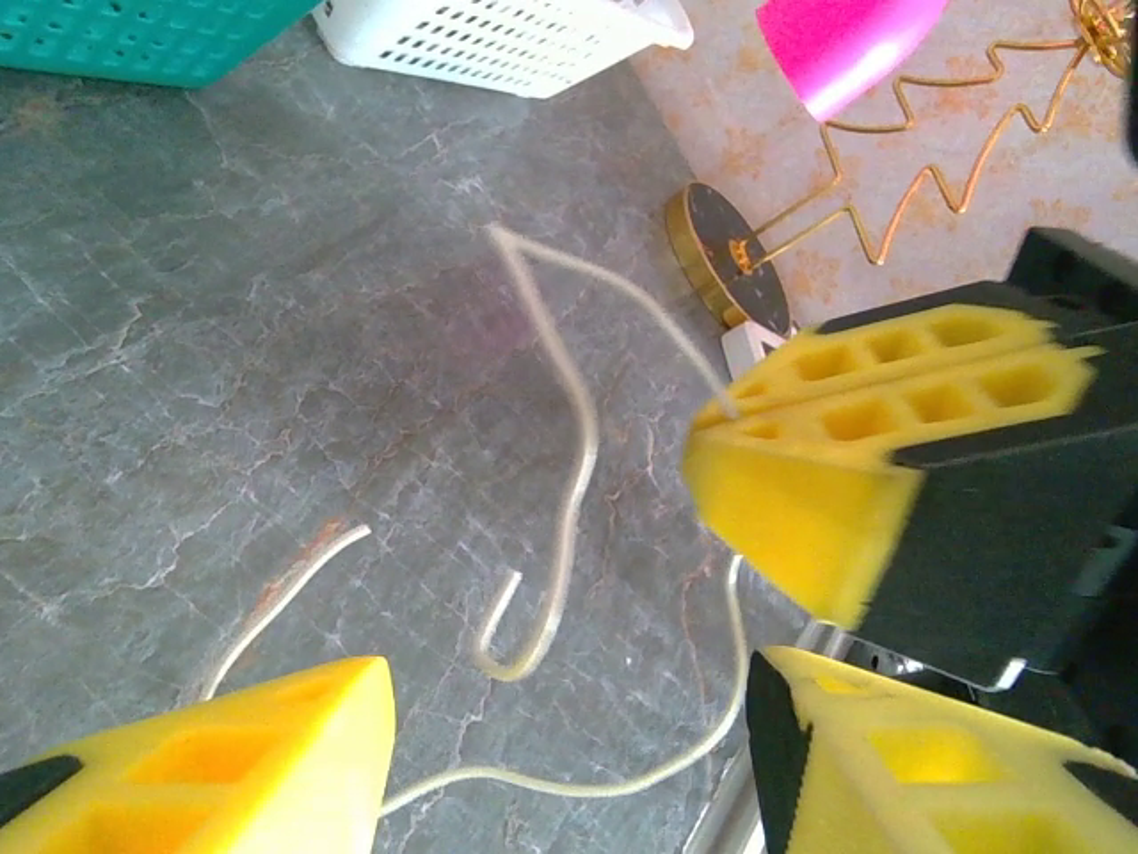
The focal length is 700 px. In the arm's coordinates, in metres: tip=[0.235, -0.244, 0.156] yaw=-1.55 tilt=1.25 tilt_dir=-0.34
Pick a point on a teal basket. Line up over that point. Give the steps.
Teal basket: pixel (168, 43)
Going straight down, the gripper lands at: (168, 807)
Offset right in the image ≈ -0.085 m
Offset up in the image ≈ 0.220 m
Image right, in the arm's axes = (cos(yaw), sin(yaw)) = (cos(-1.55), sin(-1.55)) = (0.021, -1.000)
Image up, in the arm's axes = (-sin(yaw), cos(yaw)) = (1.000, 0.021)
Move = offset right · image right + offset up · image up = -0.085 · (0.021, -1.000) + 0.220 · (1.000, 0.021) = (0.218, 0.090) m
New position = tip + move = (0.235, -0.244) + (0.218, 0.090) = (0.453, -0.154) m
Length of the move = √(0.218² + 0.090²) = 0.236 m
Lined up before moving (within 0.02 m)? 0.236 ≥ 0.02, so no
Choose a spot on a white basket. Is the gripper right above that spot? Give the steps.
White basket: pixel (530, 48)
Going straight down, the gripper lands at: (168, 807)
Offset right in the image ≈ 0.052 m
Offset up in the image ≈ 0.380 m
Image right, in the arm's axes = (cos(yaw), sin(yaw)) = (cos(-1.55), sin(-1.55)) = (0.021, -1.000)
Image up, in the arm's axes = (-sin(yaw), cos(yaw)) = (1.000, 0.021)
Move = offset right · image right + offset up · image up = 0.052 · (0.021, -1.000) + 0.380 · (1.000, 0.021) = (0.381, -0.044) m
New position = tip + move = (0.235, -0.244) + (0.381, -0.044) = (0.616, -0.288) m
Length of the move = √(0.381² + (-0.044)²) = 0.384 m
Lined up (within 0.02 m)? 0.384 ≥ 0.02, so no
